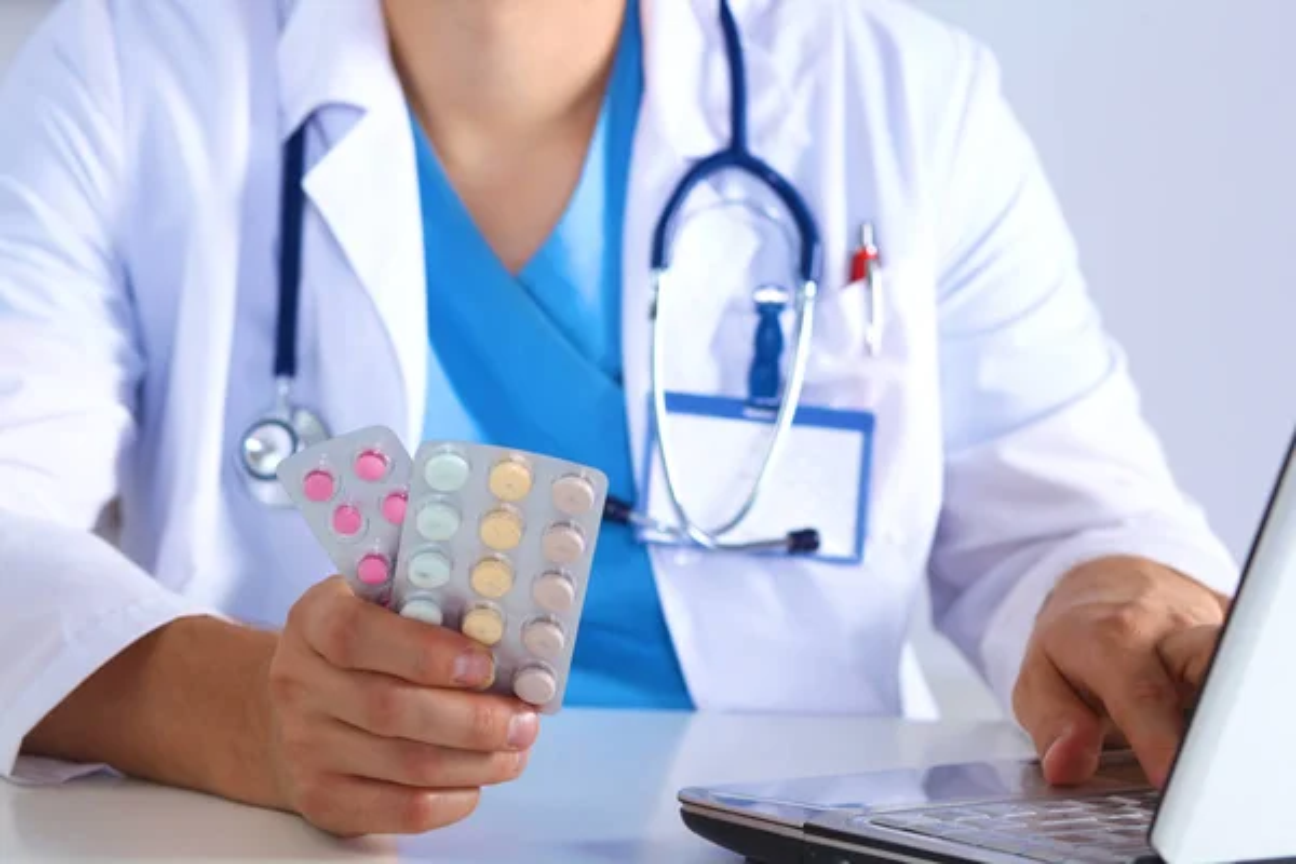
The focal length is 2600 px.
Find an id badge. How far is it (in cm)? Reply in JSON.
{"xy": [787, 487], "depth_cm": 117.7}
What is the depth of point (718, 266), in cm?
119.0
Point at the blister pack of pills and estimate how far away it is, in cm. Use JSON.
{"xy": [502, 556], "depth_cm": 81.6}
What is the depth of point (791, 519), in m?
1.175
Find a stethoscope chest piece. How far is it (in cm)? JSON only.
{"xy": [277, 448], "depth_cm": 113.9}
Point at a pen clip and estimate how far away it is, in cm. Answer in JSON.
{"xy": [871, 284], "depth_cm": 118.4}
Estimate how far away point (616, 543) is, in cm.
116.1
